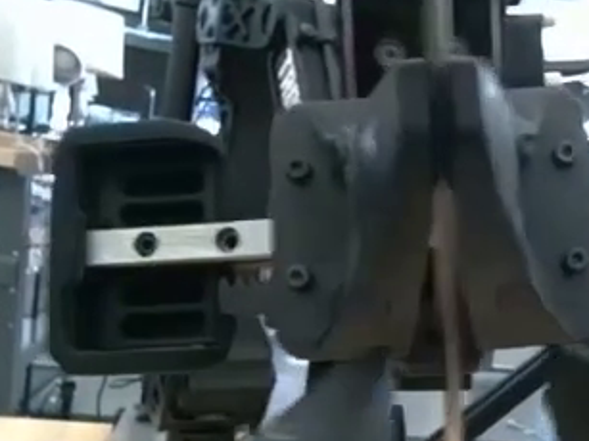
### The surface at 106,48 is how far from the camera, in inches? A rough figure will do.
Depth: 94 in.

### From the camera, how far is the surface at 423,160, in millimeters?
Looks like 85 mm.

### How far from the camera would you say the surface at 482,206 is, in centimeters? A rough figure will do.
9 cm or so.

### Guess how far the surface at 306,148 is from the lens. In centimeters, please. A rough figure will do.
Looks like 14 cm.

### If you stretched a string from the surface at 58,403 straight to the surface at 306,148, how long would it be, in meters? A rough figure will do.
roughly 2.84 m

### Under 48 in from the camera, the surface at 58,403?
No

